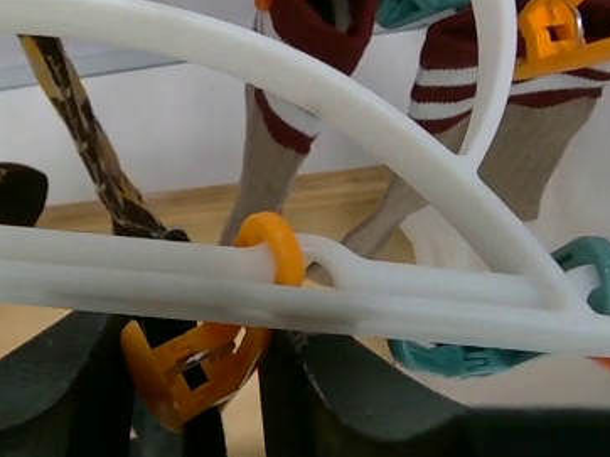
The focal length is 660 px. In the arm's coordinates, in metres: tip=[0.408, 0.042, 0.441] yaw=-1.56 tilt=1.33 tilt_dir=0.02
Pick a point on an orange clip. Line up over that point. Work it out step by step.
Orange clip: at (189, 366)
Spot straight below the gripper: (216, 435)
Offset right in the picture ≈ 0.000 m
Offset up in the picture ≈ -0.026 m (measured parallel to the ground, though from here the point appears above the landing spot)
Picture right, in the arm's axes = (cos(yaw), sin(yaw)) = (cos(-1.56), sin(-1.56)) = (0.011, -1.000)
Picture up, in the arm's axes = (-sin(yaw), cos(yaw)) = (1.000, 0.011)
Move = offset right · picture right + offset up · picture up = 0.000 · (0.011, -1.000) + (-0.026) · (1.000, 0.011) = (-0.026, 0.000) m
New position = tip + move = (0.408, 0.042) + (-0.026, 0.000) = (0.382, 0.042) m
Length of the move = √((-0.026)² + 0.000²) = 0.026 m
Lined up to begin with (within 0.02 m)? 0.026 ≥ 0.02, so no
